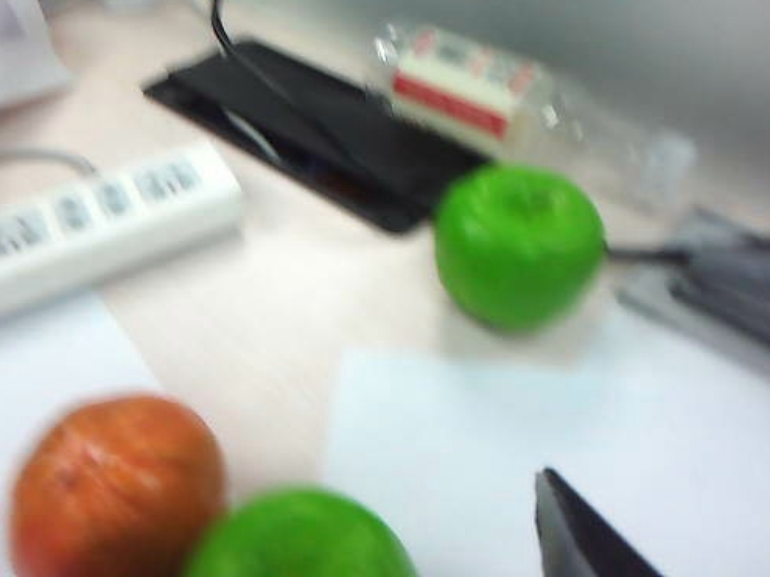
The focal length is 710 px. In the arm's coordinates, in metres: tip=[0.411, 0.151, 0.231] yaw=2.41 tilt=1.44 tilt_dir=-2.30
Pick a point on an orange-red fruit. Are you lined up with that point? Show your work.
Orange-red fruit: at (117, 486)
Spot straight below the gripper: below the image
Offset right in the image ≈ -0.067 m
Offset up in the image ≈ 0.070 m
Image right, in the arm's axes = (cos(yaw), sin(yaw)) = (cos(2.41), sin(2.41)) = (-0.744, 0.668)
Image up, in the arm's axes = (-sin(yaw), cos(yaw)) = (-0.668, -0.744)
Move = offset right × image right + offset up × image up = -0.067 × (-0.744, 0.668) + 0.070 × (-0.668, -0.744) = (0.003, -0.097) m
Goal = tip + move = (0.411, 0.151) + (0.003, -0.097) = (0.414, 0.054) m
Distance to move = √(0.003² + (-0.097)²) = 0.097 m
Lined up (within 0.02 m)? 0.097 ≥ 0.02, so no
